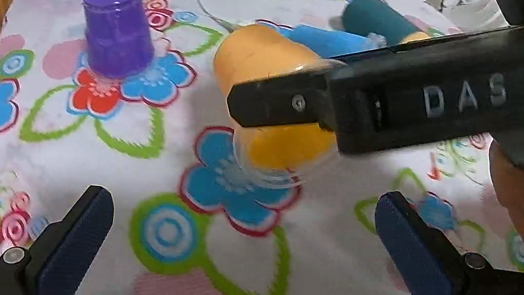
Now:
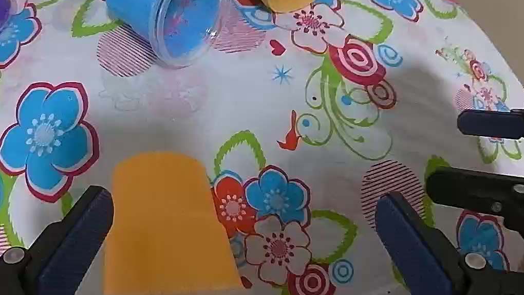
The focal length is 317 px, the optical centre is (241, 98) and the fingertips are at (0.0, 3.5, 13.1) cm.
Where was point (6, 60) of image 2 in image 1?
[163, 100]
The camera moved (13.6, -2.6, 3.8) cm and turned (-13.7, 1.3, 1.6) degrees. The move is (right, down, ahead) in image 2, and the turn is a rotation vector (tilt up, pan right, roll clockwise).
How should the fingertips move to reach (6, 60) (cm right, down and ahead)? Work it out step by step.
In image 1: (163, 100)
Lens distortion: too large to triangulate
Estimated depth: about 22.4 cm
Right of the camera: about -21.0 cm
Down from the camera: about -3.4 cm
From the fingertips = (right, down, depth) - fingertips = (-21.0, -3.4, 22.4) - (0.0, 3.5, 13.1) = (-21.0, -6.9, 9.3) cm
If I closed now, would that point be between the fingertips? no
